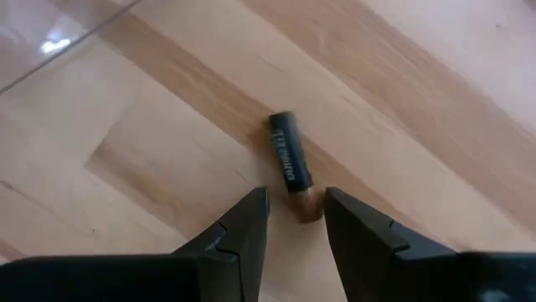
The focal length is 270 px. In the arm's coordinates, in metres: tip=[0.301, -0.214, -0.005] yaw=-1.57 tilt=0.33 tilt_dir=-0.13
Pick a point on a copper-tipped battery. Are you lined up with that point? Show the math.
Copper-tipped battery: pixel (304, 196)
Where the gripper would land: (299, 196)
Error right in the picture: about 0.002 m
Error up in the picture: about 0.000 m
Picture right, in the arm's axes = (cos(yaw), sin(yaw)) = (cos(-1.57), sin(-1.57)) = (0.001, -1.000)
Picture up, in the arm's axes = (-sin(yaw), cos(yaw)) = (1.000, 0.001)
Move = error right * picture right + error up * picture up = 0.002 * (0.001, -1.000) + 0.000 * (1.000, 0.001) = (0.000, -0.002) m
New position = tip + move = (0.301, -0.214) + (0.000, -0.002) = (0.301, -0.216) m
Distance to move = sqrt(0.000^2 + (-0.002)^2) = 0.002 m
Lined up (within 0.02 m)? 0.002 < 0.02, so yes
